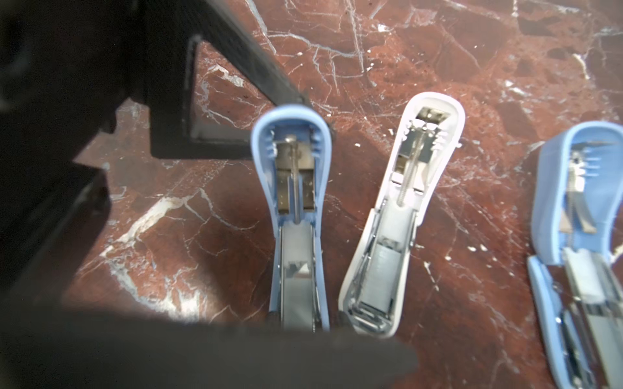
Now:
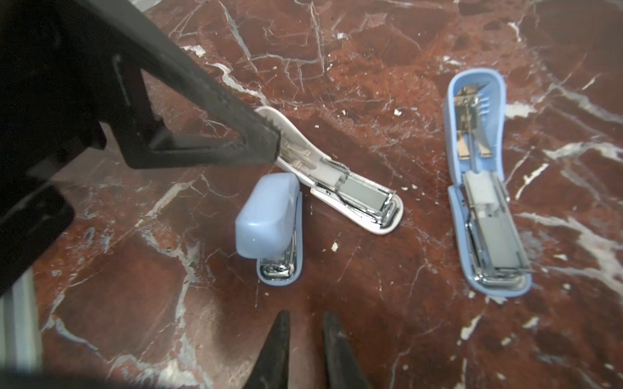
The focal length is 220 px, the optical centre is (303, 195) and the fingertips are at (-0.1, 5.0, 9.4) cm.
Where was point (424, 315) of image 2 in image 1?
out of view
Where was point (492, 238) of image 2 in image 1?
[605, 347]
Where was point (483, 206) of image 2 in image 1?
[588, 300]
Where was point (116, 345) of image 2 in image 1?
out of view
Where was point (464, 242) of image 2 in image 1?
[556, 339]
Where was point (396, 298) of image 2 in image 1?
out of view
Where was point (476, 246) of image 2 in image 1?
[572, 348]
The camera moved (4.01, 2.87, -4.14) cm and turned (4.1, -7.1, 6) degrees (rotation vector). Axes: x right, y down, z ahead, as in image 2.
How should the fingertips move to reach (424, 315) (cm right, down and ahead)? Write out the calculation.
In image 1: out of view, so can't triangulate
Estimated depth: about 11.2 cm
Right of the camera: about 6.2 cm
Down from the camera: about 5.7 cm
Offset = (right, down, depth) - fingertips = (6.2, 5.7, 11.2) - (-0.1, 5.0, 9.4) = (6.3, 0.7, 1.8) cm
Between the fingers? no
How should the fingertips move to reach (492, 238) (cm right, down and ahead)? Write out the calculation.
In image 1: (605, 347)
Lens distortion: small
Corrected for the turn = (605, 347) rotated by (-4.1, 7.1, -6) degrees = (745, 366)
Parallax in x = 745 - 492 = 253 px
Pixels from centre = 745 - 303 = 442 px
Depth = (focal length * move right - pixels from centre * move ahead) / parallax = (220 * 4.01 - 442 * (-4.14)) / 253 = (882.2 - (-1829.88)) / 253 = 2712.08 / 253 = 10.7 cm
Right of the camera: about 9.2 cm
Down from the camera: about 1.9 cm
Offset = (right, down, depth) - fingertips = (9.2, 1.9, 10.7) - (-0.1, 5.0, 9.4) = (9.3, -3.1, 1.3) cm
Between the fingers? no
